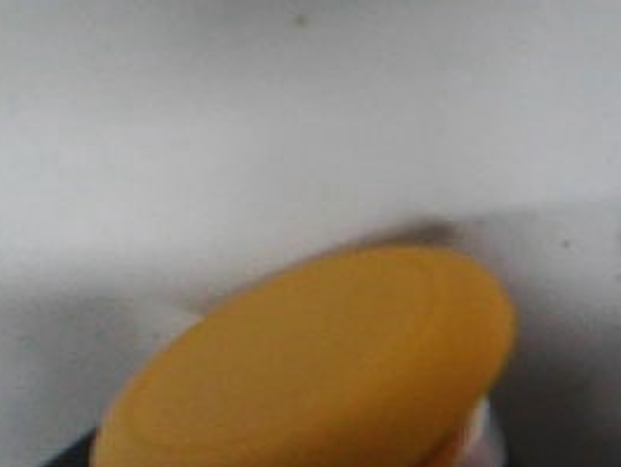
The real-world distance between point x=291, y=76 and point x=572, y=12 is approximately 3 cm.
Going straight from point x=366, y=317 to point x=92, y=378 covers 3 cm.
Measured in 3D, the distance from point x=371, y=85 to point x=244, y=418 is 4 cm.
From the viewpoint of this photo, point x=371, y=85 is 11 cm away.
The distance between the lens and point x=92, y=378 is 12 cm.
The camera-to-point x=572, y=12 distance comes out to 11 cm.
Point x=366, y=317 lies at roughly 10 cm from the camera.
